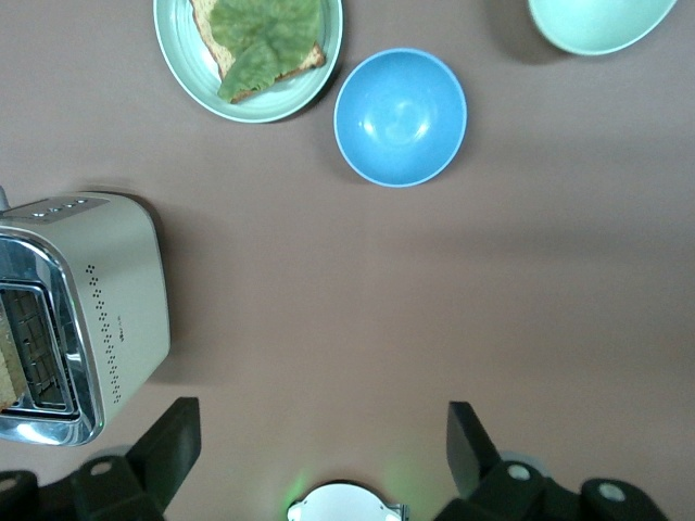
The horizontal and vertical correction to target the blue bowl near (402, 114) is 0.067 m right and 0.202 m up.
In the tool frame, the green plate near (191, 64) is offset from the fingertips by 0.167 m left, 0.258 m up and 0.324 m forward.
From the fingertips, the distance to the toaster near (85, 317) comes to 0.350 m.
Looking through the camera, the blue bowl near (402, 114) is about 0.465 m away.
